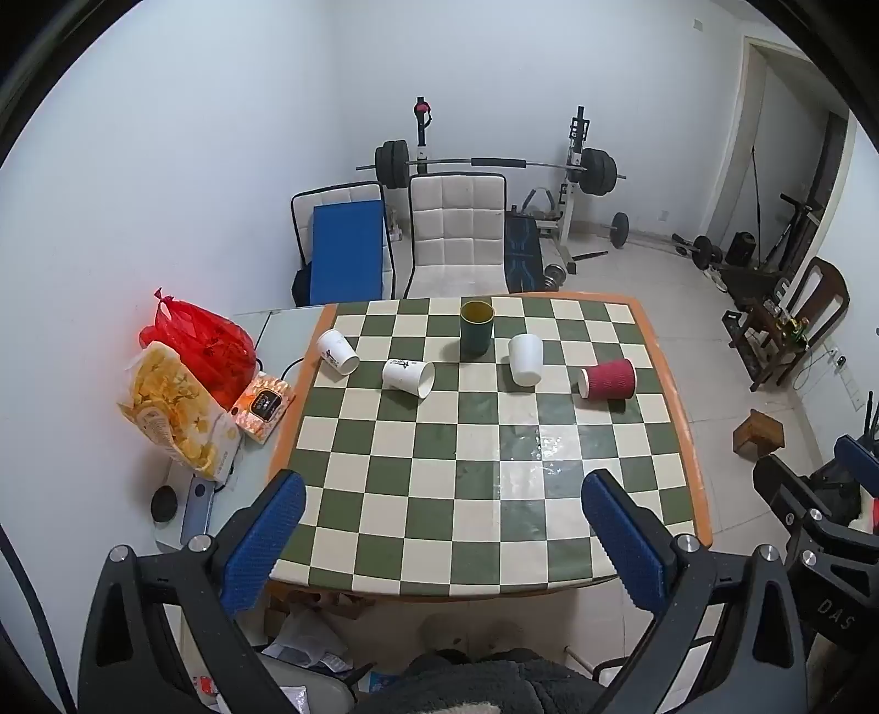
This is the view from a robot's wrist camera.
In a left-to-right scan of the image, is the red bag at pixel <198, 346> met before or after the midpoint?
[1] before [2] after
[1] before
Of the two sideways gaps around the red ribbed cup at pixel <607, 379>, is the gap to the left border the smaller one?
[1] yes [2] no
[2] no
